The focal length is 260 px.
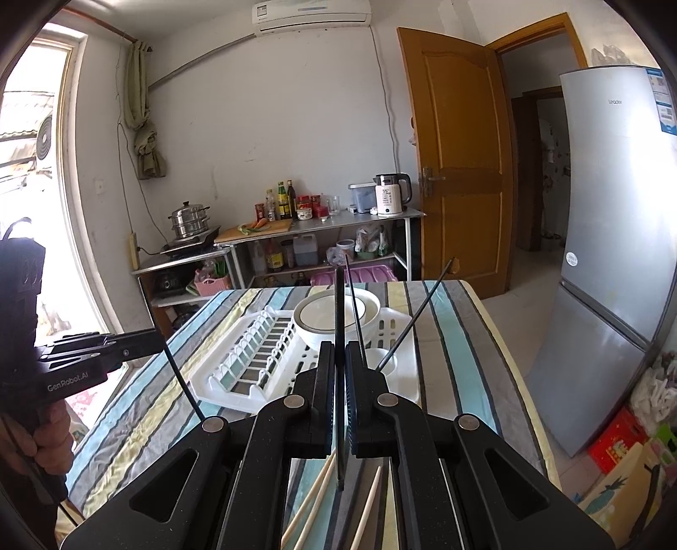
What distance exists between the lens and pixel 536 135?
200.9 cm

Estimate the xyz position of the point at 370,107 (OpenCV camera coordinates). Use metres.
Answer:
(0.234, -1.229, 1.500)

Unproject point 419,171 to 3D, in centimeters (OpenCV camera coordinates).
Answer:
(49.1, -66.3, 138.5)

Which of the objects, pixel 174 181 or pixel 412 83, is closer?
pixel 412 83

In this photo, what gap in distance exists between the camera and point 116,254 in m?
1.154

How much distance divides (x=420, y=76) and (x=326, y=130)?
28.92 inches

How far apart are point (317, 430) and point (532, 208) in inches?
131.83

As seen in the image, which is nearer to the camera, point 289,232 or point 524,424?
point 524,424

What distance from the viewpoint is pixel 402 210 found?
1.403 meters

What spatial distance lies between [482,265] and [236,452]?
196.4 cm

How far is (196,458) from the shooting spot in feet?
0.168

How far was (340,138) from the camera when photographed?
1.583 meters

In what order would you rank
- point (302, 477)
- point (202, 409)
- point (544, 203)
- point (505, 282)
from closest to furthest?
point (302, 477)
point (202, 409)
point (505, 282)
point (544, 203)

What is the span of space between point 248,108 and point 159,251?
4.020 ft

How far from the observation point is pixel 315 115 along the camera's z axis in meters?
1.502

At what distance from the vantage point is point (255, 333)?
54.6 cm

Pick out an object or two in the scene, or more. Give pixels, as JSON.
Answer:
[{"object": "window", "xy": [29, 203]}]

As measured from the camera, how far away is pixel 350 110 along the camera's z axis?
59.19 inches
